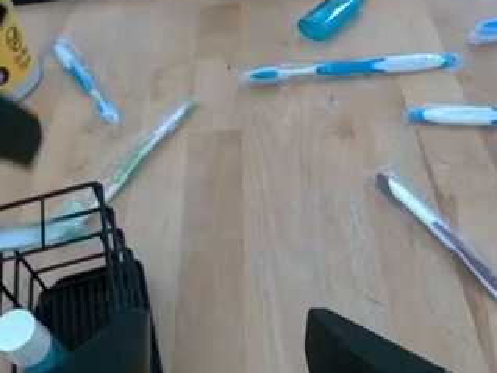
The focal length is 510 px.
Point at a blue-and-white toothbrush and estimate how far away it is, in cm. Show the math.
Location: (419, 61)
Edge pixels: (242, 77), (457, 59)
Apparent span = sqrt((457 - 242)**2 + (77 - 59)**2) = 216 px
Real span ~ 19.0 cm
Depth = focal length * real span / apparent span = 510 * 19.0 / 216 = 44.9 cm
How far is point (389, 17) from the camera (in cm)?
50.6
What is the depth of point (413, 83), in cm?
44.3
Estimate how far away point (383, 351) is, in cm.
8.3
